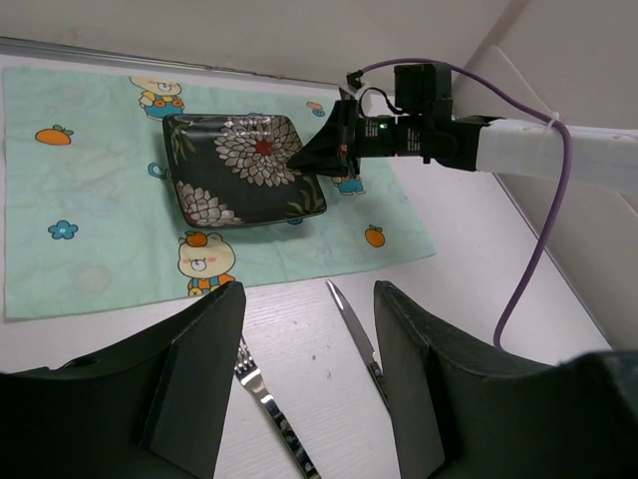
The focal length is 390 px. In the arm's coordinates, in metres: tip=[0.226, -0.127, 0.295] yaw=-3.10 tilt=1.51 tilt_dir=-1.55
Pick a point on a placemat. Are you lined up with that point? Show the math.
Placemat: pixel (101, 239)
Going straight down, the gripper lands at: (199, 427)
Gap right in the image ~ -0.138 m
Gap up in the image ~ 0.179 m
Image right, in the arm's axes = (cos(yaw), sin(yaw)) = (cos(-3.10), sin(-3.10)) = (-0.999, -0.042)
Image up, in the arm's axes = (-sin(yaw), cos(yaw)) = (0.042, -0.999)
Move = gap right * image right + gap up * image up = -0.138 * (-0.999, -0.042) + 0.179 * (0.042, -0.999) = (0.145, -0.173) m
Goal = tip + move = (0.226, -0.127) + (0.145, -0.173) = (0.371, -0.300) m
Distance to move = sqrt(0.145**2 + (-0.173)**2) = 0.226 m
Lined up (within 0.02 m)? 0.226 >= 0.02, so no
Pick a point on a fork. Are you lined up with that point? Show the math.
Fork: pixel (246, 371)
Going straight down, the gripper lands at: (199, 427)
Gap right in the image ~ 0.039 m
Gap up in the image ~ 0.057 m
Image right, in the arm's axes = (cos(yaw), sin(yaw)) = (cos(-3.10), sin(-3.10)) = (-0.999, -0.042)
Image up, in the arm's axes = (-sin(yaw), cos(yaw)) = (0.042, -0.999)
Move = gap right * image right + gap up * image up = 0.039 * (-0.999, -0.042) + 0.057 * (0.042, -0.999) = (-0.037, -0.059) m
Goal = tip + move = (0.226, -0.127) + (-0.037, -0.059) = (0.189, -0.186) m
Distance to move = sqrt((-0.037)**2 + (-0.059)**2) = 0.070 m
Lined up (within 0.02 m)? 0.070 >= 0.02, so no
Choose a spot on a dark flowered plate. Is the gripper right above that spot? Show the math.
Dark flowered plate: pixel (233, 180)
Going straight down, the gripper lands at: (199, 427)
Gap right in the image ~ -0.009 m, ignoring height (the point only appears right of the landing spot because of the viewpoint)
Gap up in the image ~ 0.312 m
Image right, in the arm's axes = (cos(yaw), sin(yaw)) = (cos(-3.10), sin(-3.10)) = (-0.999, -0.042)
Image up, in the arm's axes = (-sin(yaw), cos(yaw)) = (0.042, -0.999)
Move = gap right * image right + gap up * image up = -0.009 * (-0.999, -0.042) + 0.312 * (0.042, -0.999) = (0.022, -0.311) m
Goal = tip + move = (0.226, -0.127) + (0.022, -0.311) = (0.248, -0.438) m
Distance to move = sqrt(0.022**2 + (-0.311)**2) = 0.312 m
Lined up (within 0.02 m)? 0.312 >= 0.02, so no
